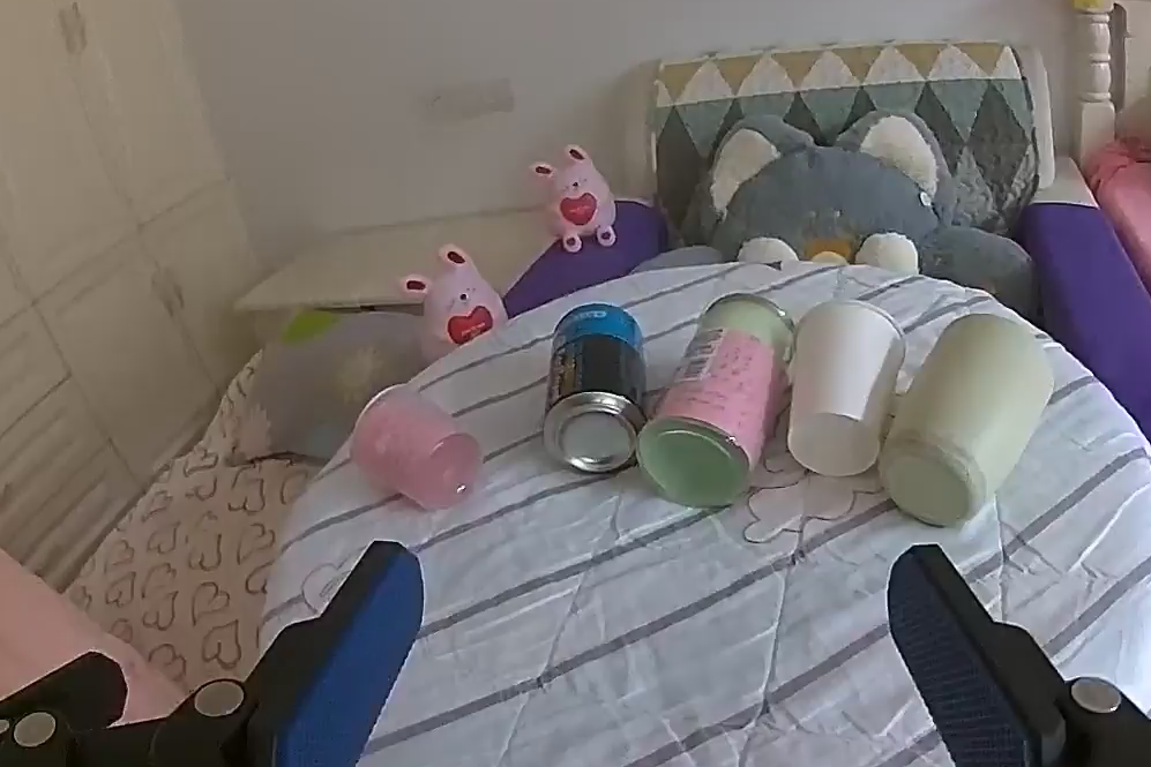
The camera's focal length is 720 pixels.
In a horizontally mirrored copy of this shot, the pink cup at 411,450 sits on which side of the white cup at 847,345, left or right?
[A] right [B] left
[A]
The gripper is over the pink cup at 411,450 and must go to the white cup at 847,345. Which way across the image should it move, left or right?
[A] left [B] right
[B]
